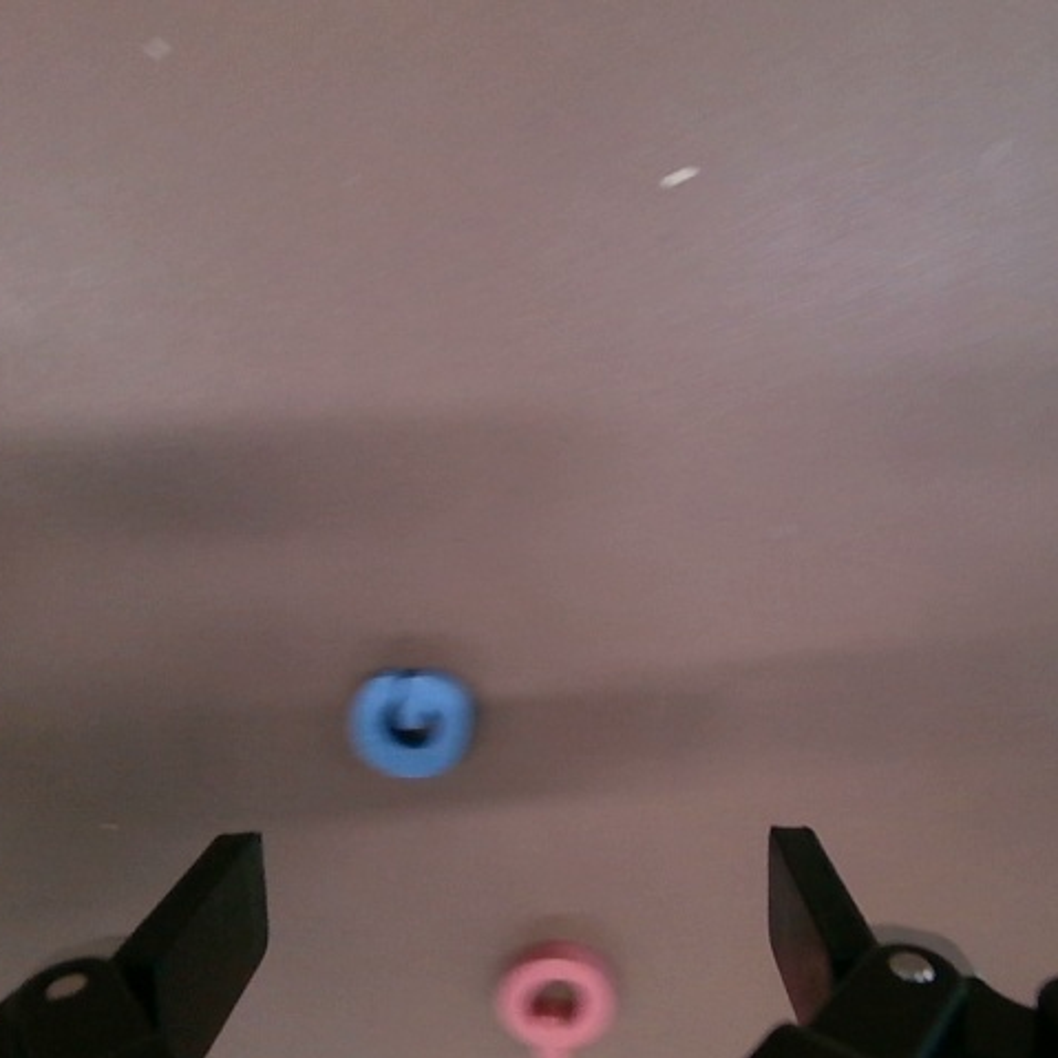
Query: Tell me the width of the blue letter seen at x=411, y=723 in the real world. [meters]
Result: 0.034 meters.
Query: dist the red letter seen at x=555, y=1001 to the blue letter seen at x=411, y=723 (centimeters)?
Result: 10.4 centimeters.
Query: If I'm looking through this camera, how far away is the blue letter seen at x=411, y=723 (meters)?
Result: 0.238 meters.
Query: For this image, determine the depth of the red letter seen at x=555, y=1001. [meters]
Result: 0.264 meters.
